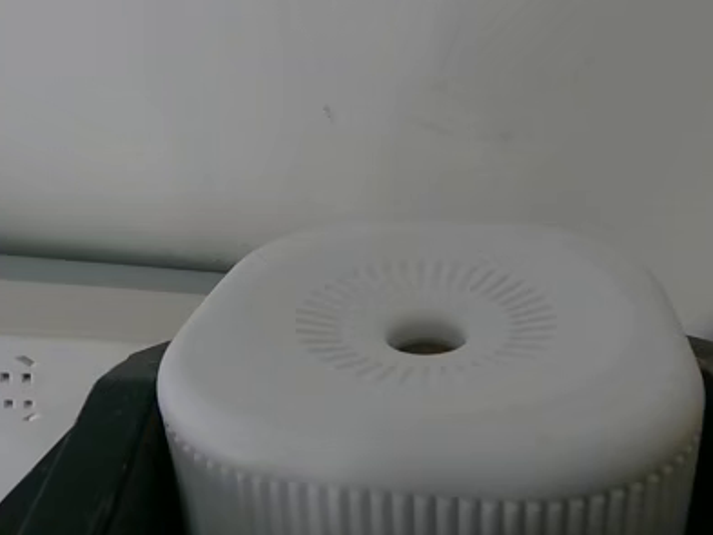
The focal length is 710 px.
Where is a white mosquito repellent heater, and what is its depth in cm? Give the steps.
Pixel: (432, 425)
Endpoints: (176, 468), (693, 468)
Size in pixels = 693 - 176 = 517 px
Physical size ≈ 4.8 cm
Depth = focal length · physical size / size in pixels = 710 · 4.8 / 517 = 6.6 cm
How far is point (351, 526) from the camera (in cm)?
6.0
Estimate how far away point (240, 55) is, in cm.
17.3
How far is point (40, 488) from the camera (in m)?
0.06
